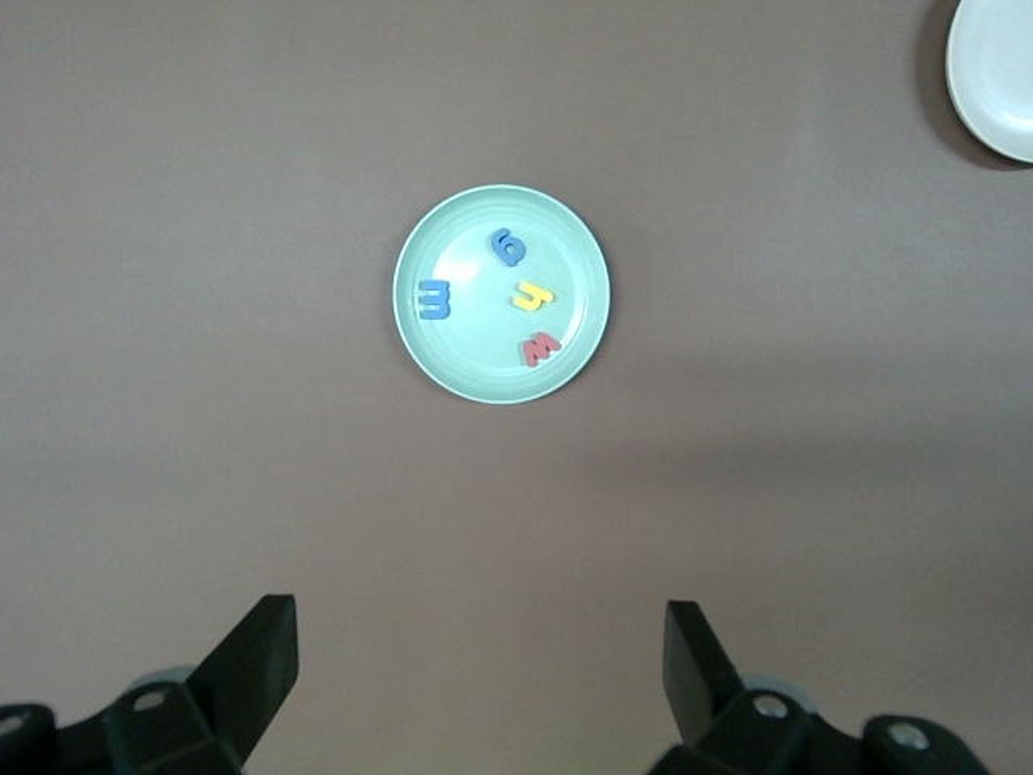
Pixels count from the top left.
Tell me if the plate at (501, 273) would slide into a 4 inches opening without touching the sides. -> No
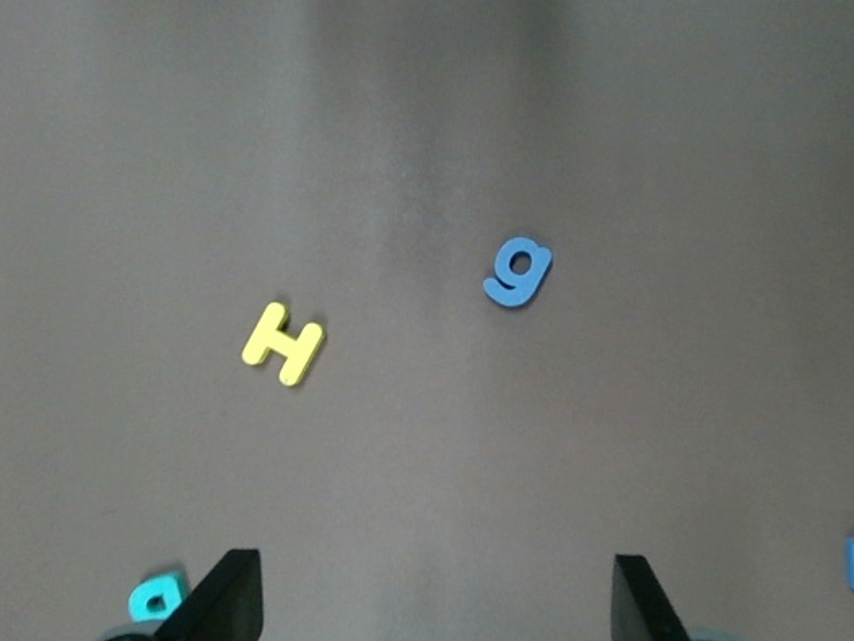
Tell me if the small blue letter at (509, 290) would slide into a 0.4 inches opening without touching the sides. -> No
